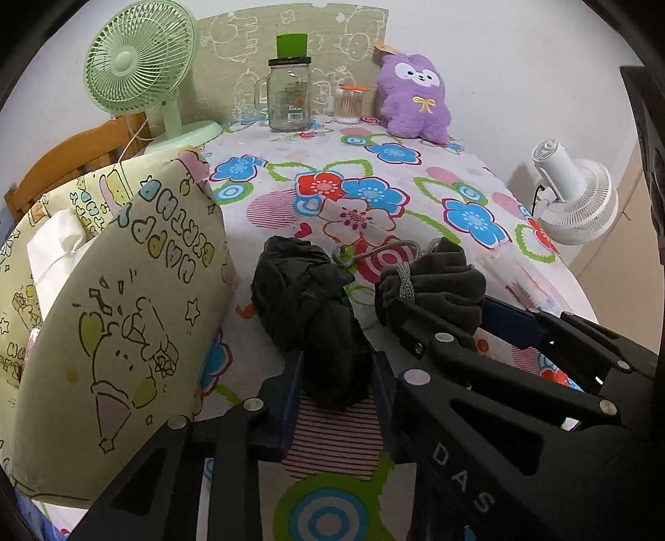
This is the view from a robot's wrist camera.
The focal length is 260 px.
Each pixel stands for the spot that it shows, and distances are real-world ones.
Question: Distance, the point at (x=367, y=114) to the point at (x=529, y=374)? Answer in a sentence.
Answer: The distance of the point at (x=367, y=114) from the point at (x=529, y=374) is about 0.599 metres.

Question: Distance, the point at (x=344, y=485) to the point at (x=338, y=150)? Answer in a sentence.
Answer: The distance of the point at (x=344, y=485) from the point at (x=338, y=150) is about 0.371 metres.

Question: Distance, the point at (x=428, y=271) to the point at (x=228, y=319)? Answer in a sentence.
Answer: The distance of the point at (x=428, y=271) from the point at (x=228, y=319) is about 0.122 metres.

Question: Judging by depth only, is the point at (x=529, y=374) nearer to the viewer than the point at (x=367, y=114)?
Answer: yes

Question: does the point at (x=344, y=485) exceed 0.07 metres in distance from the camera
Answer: yes

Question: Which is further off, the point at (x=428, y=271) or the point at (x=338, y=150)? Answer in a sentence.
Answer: Of the point at (x=428, y=271) and the point at (x=338, y=150), the more distant from the viewpoint is the point at (x=338, y=150).

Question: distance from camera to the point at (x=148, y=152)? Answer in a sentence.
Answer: The point at (x=148, y=152) lies at roughly 0.353 metres from the camera.

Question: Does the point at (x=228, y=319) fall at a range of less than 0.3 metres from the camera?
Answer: yes

